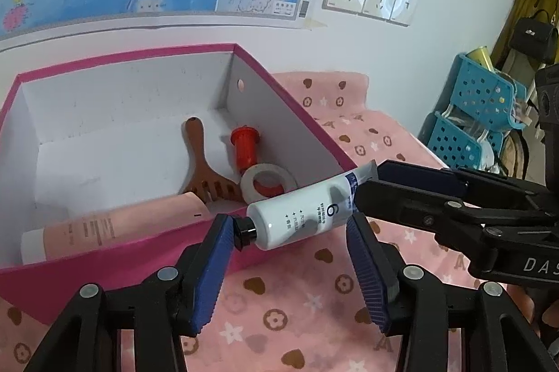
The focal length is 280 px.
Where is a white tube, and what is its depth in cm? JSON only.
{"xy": [321, 206], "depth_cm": 13.6}
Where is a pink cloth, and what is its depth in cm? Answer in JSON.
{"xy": [291, 344], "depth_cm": 19.1}
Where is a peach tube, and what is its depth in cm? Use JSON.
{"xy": [137, 221], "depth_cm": 19.1}
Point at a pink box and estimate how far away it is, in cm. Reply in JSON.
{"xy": [86, 137], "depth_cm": 29.1}
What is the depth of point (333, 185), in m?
0.147
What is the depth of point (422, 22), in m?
0.553
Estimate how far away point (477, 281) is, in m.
0.266
